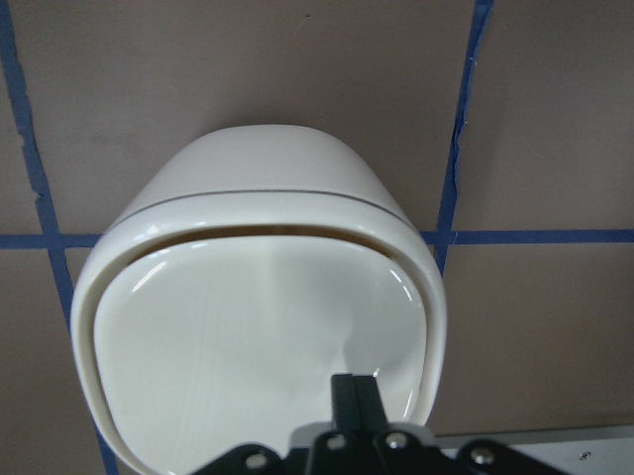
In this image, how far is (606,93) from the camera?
0.857ft

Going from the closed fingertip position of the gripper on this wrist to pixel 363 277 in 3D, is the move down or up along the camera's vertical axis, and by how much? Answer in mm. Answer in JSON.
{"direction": "up", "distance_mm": 46}

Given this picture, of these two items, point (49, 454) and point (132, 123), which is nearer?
point (132, 123)

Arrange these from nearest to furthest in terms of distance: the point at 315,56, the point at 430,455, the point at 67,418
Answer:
the point at 430,455 < the point at 315,56 < the point at 67,418

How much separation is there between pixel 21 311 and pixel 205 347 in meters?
0.216

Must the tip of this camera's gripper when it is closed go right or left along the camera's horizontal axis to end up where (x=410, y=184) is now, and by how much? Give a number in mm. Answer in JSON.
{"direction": "right", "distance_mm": 42}

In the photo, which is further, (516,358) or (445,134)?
(516,358)

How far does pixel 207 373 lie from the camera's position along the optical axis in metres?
0.155

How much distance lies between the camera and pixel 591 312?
1.097 ft

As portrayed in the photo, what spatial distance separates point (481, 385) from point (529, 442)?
0.078m

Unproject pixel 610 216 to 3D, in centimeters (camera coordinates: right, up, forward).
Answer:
(18.9, 1.2, 29.9)

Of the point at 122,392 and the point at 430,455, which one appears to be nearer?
the point at 430,455

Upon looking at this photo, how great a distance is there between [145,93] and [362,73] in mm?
116

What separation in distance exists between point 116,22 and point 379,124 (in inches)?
5.72

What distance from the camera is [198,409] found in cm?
16.2

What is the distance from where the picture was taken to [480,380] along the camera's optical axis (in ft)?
1.171

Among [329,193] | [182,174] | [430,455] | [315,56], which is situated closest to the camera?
[430,455]

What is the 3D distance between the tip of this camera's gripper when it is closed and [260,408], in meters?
0.034

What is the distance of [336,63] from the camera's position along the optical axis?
24.3cm

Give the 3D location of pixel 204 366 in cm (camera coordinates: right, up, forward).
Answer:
(-4.0, -4.5, 15.4)

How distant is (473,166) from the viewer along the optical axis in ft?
0.904

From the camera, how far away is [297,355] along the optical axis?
0.154m

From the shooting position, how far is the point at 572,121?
0.876 ft

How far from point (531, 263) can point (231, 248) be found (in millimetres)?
244

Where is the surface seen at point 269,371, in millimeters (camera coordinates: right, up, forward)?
(-18, -47, 157)

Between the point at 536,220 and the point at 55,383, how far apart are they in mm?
350

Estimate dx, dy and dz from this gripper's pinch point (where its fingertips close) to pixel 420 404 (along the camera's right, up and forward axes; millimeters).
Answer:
(26, -4, 13)
